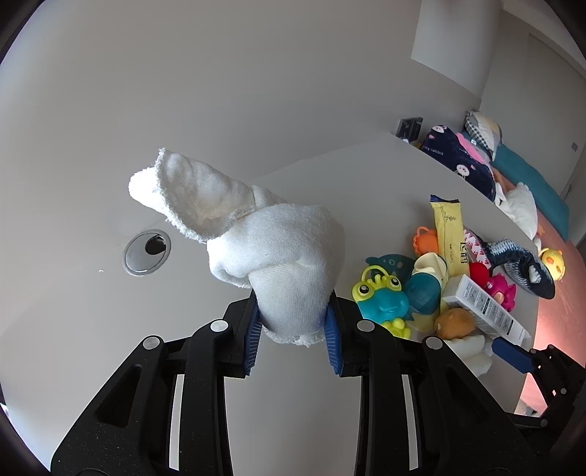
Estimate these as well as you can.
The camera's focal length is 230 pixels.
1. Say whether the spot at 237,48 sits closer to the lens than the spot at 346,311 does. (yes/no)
no
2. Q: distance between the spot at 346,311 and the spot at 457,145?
29.8in
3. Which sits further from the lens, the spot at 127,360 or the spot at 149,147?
the spot at 149,147
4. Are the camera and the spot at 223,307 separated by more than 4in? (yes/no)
yes
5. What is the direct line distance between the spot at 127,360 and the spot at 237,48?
10.5in
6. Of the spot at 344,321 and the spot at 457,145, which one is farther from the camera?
the spot at 457,145
